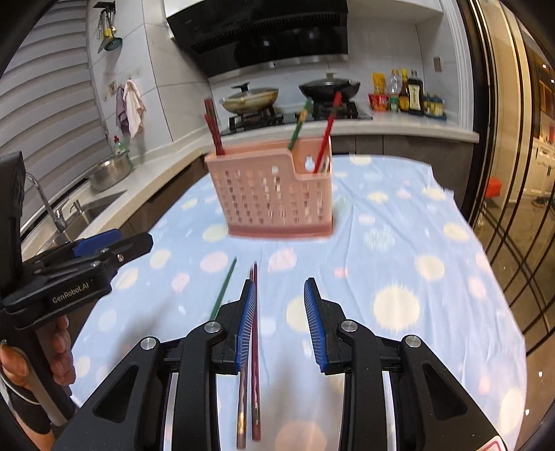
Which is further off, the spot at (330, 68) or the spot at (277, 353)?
The spot at (330, 68).
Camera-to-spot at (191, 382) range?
5 centimeters.
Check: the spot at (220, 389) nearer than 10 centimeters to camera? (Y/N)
N.
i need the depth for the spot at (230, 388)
18 centimeters.
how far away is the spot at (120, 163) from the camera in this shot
76 centimeters.
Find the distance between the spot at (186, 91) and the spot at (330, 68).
86 centimeters.
